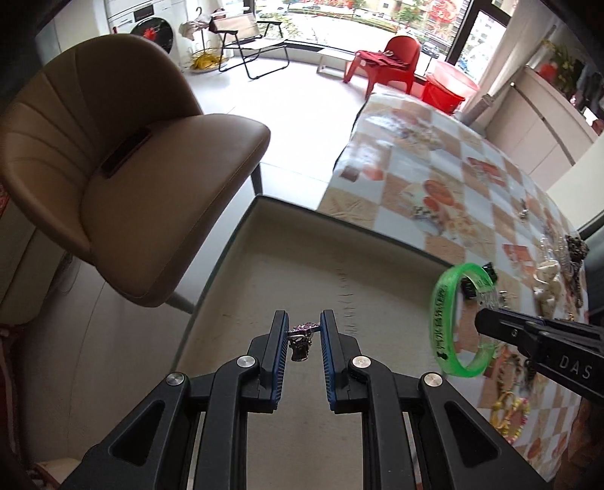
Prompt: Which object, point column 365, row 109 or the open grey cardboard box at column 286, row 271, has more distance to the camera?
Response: point column 365, row 109

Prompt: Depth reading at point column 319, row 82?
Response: 1378 mm

